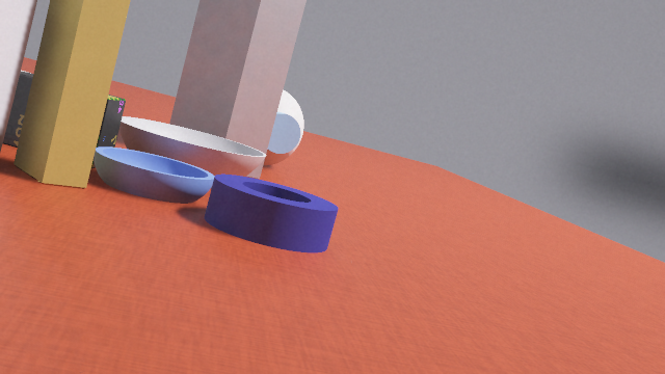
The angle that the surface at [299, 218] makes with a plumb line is 0°.
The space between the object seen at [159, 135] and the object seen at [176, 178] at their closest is 0.8 centimeters.
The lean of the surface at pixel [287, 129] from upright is 0°.
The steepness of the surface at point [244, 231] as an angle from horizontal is 90°.
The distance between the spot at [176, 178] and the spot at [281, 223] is 6.0 centimeters.
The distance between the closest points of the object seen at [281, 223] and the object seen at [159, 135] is 4.7 centimeters.
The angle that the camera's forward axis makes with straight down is 84°.
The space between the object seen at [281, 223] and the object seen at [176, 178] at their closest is 0.9 centimeters.
